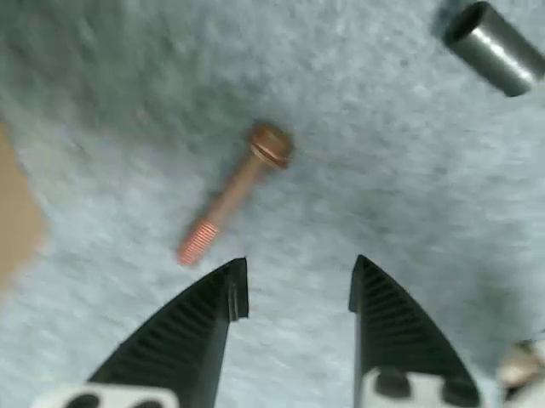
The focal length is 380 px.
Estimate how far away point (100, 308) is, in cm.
19.1
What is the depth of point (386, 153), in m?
0.164
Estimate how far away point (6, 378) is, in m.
0.209
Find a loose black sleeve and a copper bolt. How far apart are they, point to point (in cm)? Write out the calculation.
Loose black sleeve: pixel (494, 47), depth ≈ 13.3 cm
Copper bolt: pixel (234, 191), depth ≈ 16.7 cm
Difference across the image ≈ 10.5 cm
Depth difference = 16.7 − 13.3 = 3.4 cm
Total distance = √(difference across the image² + depth difference²) = √(10.5² + 3.4²) = 11.0 cm
